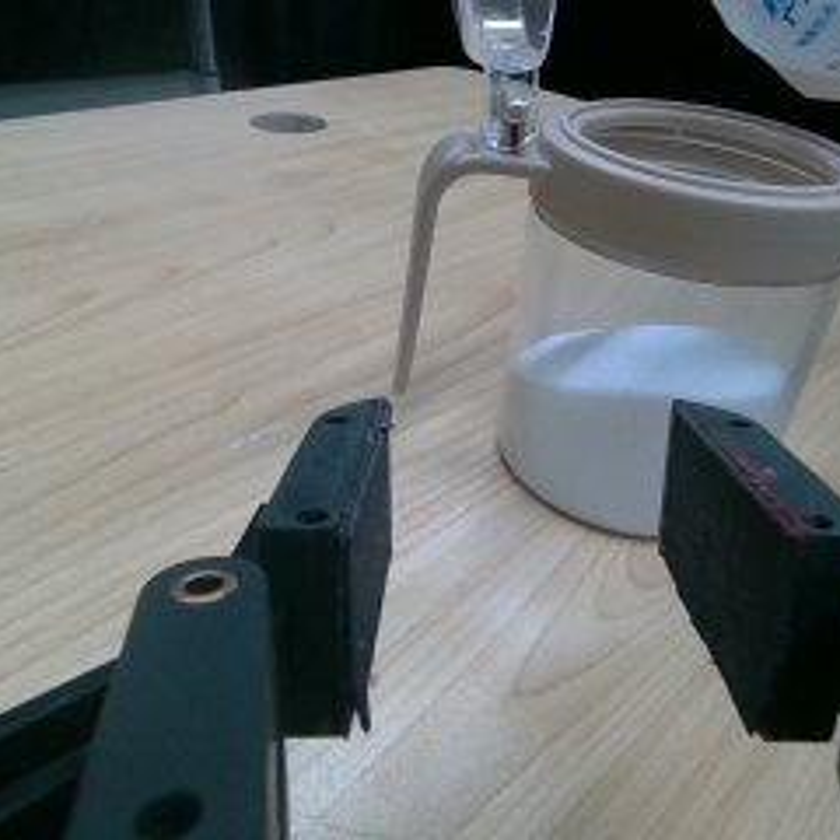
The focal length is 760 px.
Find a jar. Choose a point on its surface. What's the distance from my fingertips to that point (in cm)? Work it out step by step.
Where the fingertips would meet: pixel (520, 471), depth: about 11.4 cm
Jar: pixel (666, 316), depth: about 16.6 cm
Ahead = object depth - fingertip depth = 16.6 - 11.4 = 5.2 cm
Right of the fingertips: about 3.7 cm
Down from the fingertips: about -3.0 cm
Straight-line distance = sqrt(ahead^2 + right^2 + down^2) = sqrt(5.2^2 + 3.7^2 + (-3.0)^2) = 7.1 cm
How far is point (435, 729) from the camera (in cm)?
15.1
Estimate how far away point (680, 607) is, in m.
0.183
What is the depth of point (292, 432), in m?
0.226
